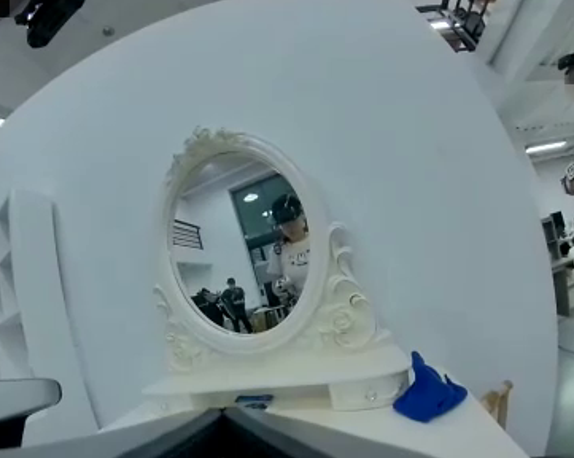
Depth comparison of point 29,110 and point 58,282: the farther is point 29,110.
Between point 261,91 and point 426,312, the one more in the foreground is point 426,312.
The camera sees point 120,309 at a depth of seventy-six centimetres.
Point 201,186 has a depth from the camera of seventy-six centimetres.
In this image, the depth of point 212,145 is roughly seventy-three centimetres.
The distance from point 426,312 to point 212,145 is seventy-six centimetres.
